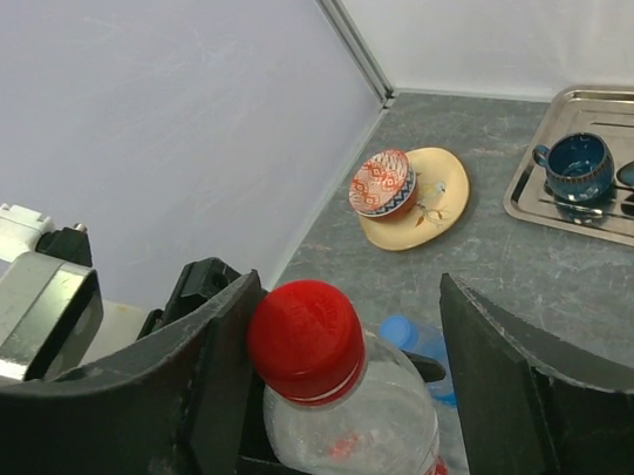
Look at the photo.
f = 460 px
### Someone says the red cap at 305,337 is nearer to the camera than the blue bottle at 422,339. Are they right?
yes

### Which way, left or right, would I slide the gripper in a photo edit to move it away from the blue cap at 399,331?
left

### If the red cap at 305,337 started tipping sideways toward the blue bottle at 422,339, which side of the red cap at 305,337, left or right as the camera sees it, would need a brace?
right

### If the gripper must move away from the blue cap at 399,331, should it shift right or left in this view?
left

### If the red cap at 305,337 and the blue bottle at 422,339 were packed into a tray keeping their left-to-right order from the photo, which end would the red cap at 305,337 go in, right or left?
left

### For which would a laser rangefinder at the camera measure a shorter light flight time: the blue cap at 399,331 or the red cap at 305,337?
the red cap

